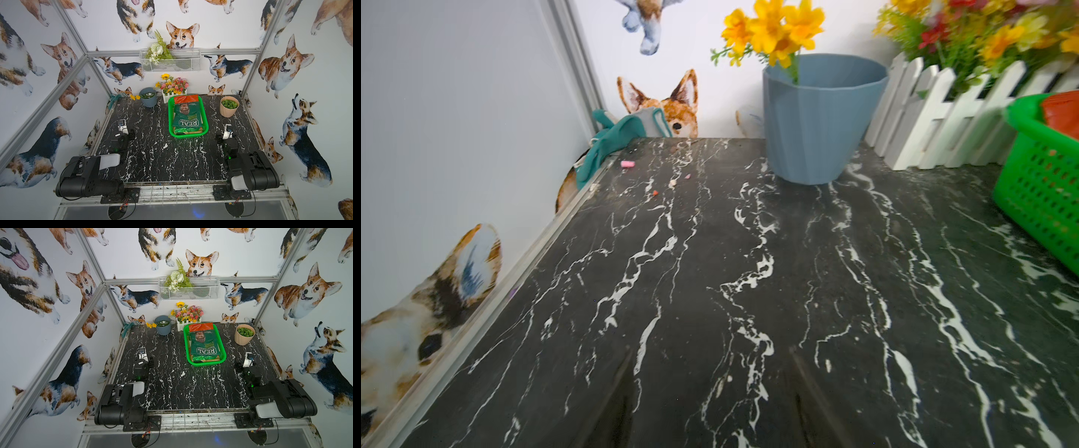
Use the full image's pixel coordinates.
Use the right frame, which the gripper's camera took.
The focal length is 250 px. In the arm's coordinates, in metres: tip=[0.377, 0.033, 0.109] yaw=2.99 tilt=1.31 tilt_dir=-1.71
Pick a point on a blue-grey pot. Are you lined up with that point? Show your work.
Blue-grey pot: at (819, 120)
Going straight down, the gripper lands at: (719, 428)
Offset right in the image ≈ 0.114 m
Offset up in the image ≈ 0.226 m
Image right, in the arm's axes = (cos(yaw), sin(yaw)) = (cos(2.99), sin(2.99)) = (-0.989, 0.151)
Image up, in the arm's axes = (-sin(yaw), cos(yaw)) = (-0.151, -0.989)
Move = offset right × image right + offset up × image up = 0.114 × (-0.989, 0.151) + 0.226 × (-0.151, -0.989) = (-0.147, -0.206) m
New position = tip + move = (0.377, 0.033) + (-0.147, -0.206) = (0.230, -0.173) m
Distance to move = √((-0.147)² + (-0.206)²) = 0.253 m
Lined up (within 0.02 m)? 0.253 ≥ 0.02, so no
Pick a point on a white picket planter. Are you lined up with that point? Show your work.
White picket planter: at (936, 116)
Going straight down, the gripper lands at: (719, 428)
Offset right in the image ≈ 0.272 m
Offset up in the image ≈ 0.267 m
Image right, in the arm's axes = (cos(yaw), sin(yaw)) = (cos(2.99), sin(2.99)) = (-0.989, 0.151)
Image up, in the arm's axes = (-sin(yaw), cos(yaw)) = (-0.151, -0.989)
Move = offset right × image right + offset up × image up = 0.272 × (-0.989, 0.151) + 0.267 × (-0.151, -0.989) = (-0.309, -0.223) m
New position = tip + move = (0.377, 0.033) + (-0.309, -0.223) = (0.068, -0.190) m
Distance to move = √((-0.309)² + (-0.223)²) = 0.381 m
Lined up (within 0.02 m)? 0.381 ≥ 0.02, so no
